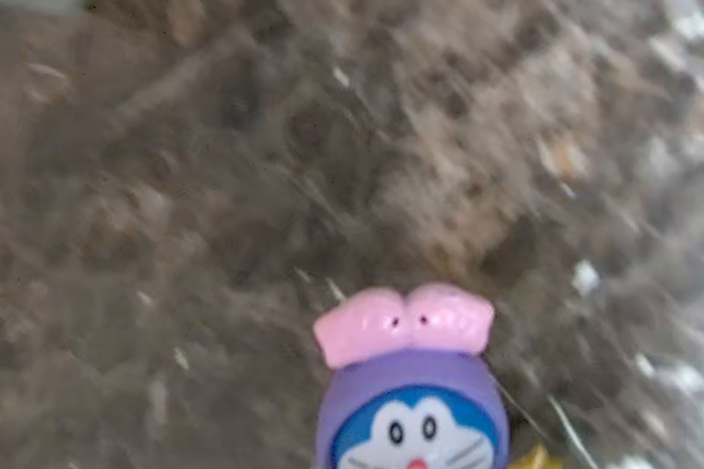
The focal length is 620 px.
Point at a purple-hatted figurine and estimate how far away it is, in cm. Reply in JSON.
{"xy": [412, 422], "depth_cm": 8.7}
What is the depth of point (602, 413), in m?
0.107
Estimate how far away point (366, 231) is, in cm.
11.4
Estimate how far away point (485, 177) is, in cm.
10.8
